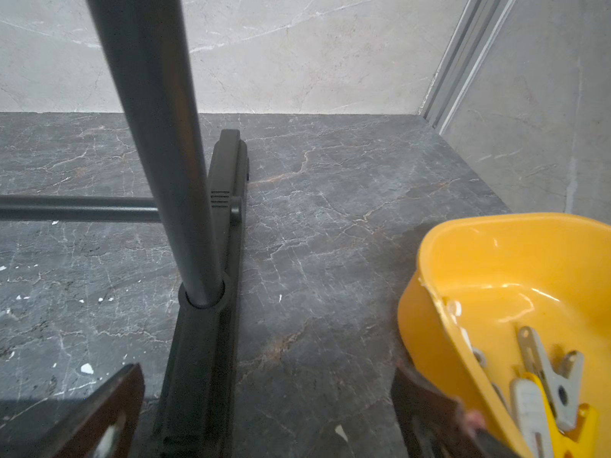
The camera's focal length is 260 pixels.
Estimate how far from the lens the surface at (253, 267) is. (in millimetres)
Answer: Somewhere near 211 millimetres.
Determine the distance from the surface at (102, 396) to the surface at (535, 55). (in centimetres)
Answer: Roughly 49.1 centimetres in a straight line.
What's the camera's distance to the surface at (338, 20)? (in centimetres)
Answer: It's 35.3 centimetres away.
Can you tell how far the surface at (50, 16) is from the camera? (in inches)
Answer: I'd estimate 11.0 inches.
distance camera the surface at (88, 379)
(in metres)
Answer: Somewhere near 0.140 metres.
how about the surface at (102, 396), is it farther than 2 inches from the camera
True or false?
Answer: true
